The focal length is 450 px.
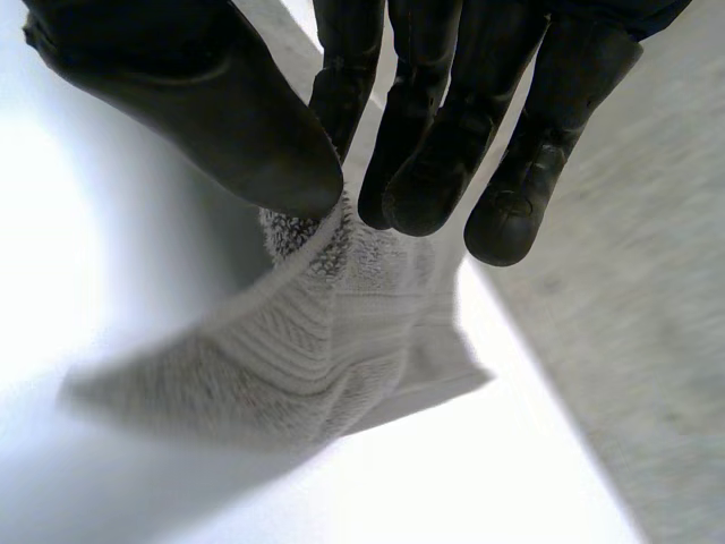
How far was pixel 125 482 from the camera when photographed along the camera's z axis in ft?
1.077

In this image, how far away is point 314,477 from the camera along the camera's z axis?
412 millimetres

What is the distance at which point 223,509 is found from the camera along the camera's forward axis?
357 millimetres

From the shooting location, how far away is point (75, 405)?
13.08 inches

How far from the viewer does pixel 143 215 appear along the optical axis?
0.435 metres

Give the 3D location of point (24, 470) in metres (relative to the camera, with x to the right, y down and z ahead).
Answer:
(-0.227, 0.137, 0.300)

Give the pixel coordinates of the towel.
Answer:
(307, 341)

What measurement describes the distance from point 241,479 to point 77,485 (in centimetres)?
12.1

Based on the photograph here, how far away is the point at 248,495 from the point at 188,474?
54 mm

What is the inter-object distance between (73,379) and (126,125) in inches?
10.78

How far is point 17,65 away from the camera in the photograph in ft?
1.422

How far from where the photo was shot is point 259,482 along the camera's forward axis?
1.258 ft

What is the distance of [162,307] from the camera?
40.6 centimetres

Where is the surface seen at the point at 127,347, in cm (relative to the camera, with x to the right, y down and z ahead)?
(-19.4, 6.6, 37.2)
